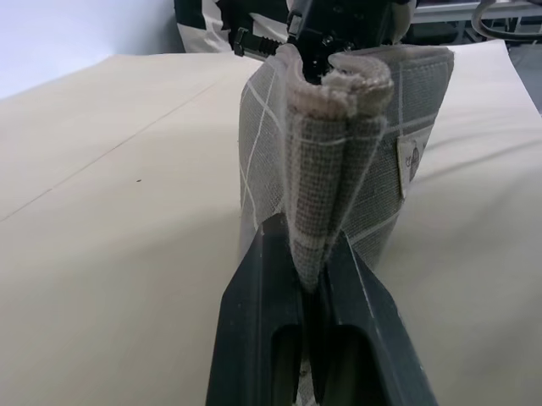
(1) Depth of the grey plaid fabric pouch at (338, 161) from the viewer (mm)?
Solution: 58 millimetres
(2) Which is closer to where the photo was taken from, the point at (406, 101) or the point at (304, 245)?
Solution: the point at (304, 245)
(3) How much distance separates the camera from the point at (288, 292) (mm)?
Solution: 60 millimetres
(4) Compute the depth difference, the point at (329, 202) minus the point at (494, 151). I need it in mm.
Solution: -233 millimetres
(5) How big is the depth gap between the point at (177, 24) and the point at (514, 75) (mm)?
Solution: 500 millimetres
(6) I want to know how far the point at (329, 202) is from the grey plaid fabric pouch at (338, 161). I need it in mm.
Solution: 7 millimetres
